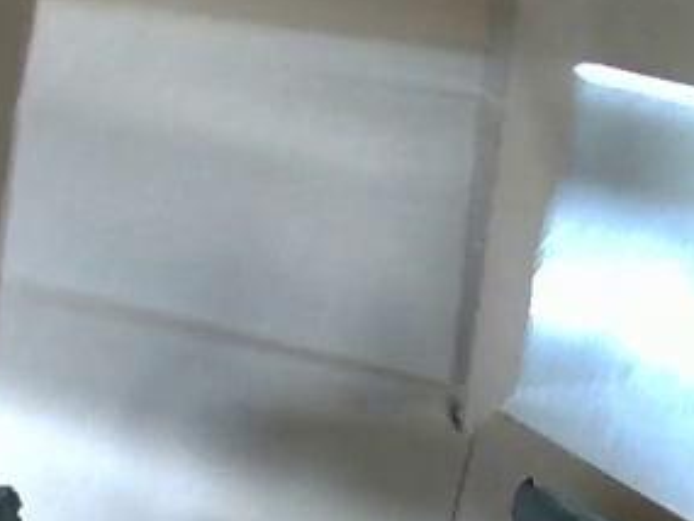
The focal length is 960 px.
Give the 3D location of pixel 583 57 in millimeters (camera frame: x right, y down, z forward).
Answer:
(42, -36, 180)

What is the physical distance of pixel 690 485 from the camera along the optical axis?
0.168 meters

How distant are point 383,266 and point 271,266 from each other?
22mm

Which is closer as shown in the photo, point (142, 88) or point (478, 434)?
point (478, 434)

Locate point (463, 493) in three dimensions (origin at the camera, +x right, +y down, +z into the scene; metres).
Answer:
(0.021, 0.043, 0.174)

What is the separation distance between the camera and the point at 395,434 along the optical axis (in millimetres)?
178

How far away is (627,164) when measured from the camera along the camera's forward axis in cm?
17.7

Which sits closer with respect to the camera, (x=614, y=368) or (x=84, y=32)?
(x=614, y=368)

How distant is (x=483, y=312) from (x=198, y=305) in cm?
5.5

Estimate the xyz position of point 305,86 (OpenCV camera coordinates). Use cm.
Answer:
(-0.8, -3.3, 18.9)

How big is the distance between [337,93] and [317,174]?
0.016 metres

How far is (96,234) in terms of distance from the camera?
0.194m

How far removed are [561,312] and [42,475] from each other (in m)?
0.107

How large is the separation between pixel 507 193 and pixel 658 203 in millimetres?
26

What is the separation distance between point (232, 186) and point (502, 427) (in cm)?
6.9

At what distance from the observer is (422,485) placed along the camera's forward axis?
0.577ft

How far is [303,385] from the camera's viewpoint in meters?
0.182

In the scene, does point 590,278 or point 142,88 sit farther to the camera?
point 142,88

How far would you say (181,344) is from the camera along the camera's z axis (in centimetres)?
18.8

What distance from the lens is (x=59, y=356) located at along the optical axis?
19.2 cm

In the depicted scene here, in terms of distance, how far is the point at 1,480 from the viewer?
0.191 meters
